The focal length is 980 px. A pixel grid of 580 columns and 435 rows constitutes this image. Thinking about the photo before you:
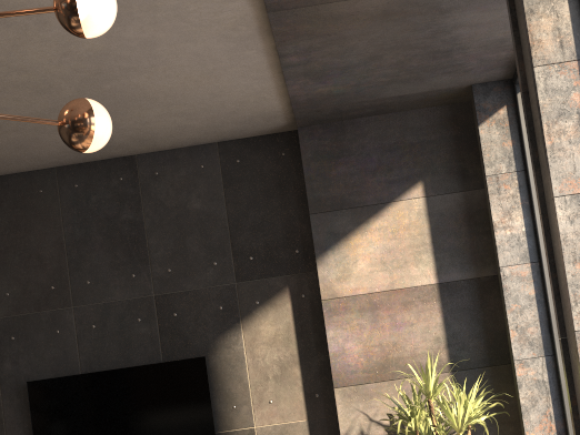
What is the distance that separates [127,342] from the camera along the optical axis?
6.87m

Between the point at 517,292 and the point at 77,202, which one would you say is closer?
the point at 517,292

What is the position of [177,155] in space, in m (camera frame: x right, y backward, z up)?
(-0.80, -7.12, 0.42)

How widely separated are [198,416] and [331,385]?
0.94 metres

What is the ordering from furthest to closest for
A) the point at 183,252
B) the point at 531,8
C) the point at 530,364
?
the point at 183,252 > the point at 530,364 > the point at 531,8

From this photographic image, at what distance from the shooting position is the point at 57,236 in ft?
23.2

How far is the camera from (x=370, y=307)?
6.57 metres

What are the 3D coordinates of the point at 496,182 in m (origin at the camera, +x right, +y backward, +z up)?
(1.32, -6.34, 0.22)

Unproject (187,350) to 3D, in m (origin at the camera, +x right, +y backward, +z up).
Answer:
(-0.72, -6.82, -0.92)

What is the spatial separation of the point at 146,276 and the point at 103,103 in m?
1.38

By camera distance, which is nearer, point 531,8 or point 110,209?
point 531,8

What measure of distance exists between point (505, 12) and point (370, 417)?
2.67m

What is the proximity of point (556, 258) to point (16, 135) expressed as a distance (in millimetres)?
3587

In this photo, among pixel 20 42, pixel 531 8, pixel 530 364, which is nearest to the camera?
pixel 531 8

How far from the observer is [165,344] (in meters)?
6.84

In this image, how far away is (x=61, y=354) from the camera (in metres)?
6.89

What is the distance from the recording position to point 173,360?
681cm

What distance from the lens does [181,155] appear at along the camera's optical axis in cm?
712

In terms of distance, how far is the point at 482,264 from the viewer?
6.57 meters

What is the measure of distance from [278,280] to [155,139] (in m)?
1.27

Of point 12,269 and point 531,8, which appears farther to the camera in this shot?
point 12,269

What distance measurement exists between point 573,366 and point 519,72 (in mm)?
1440

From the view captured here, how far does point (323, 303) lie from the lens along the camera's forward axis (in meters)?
6.61
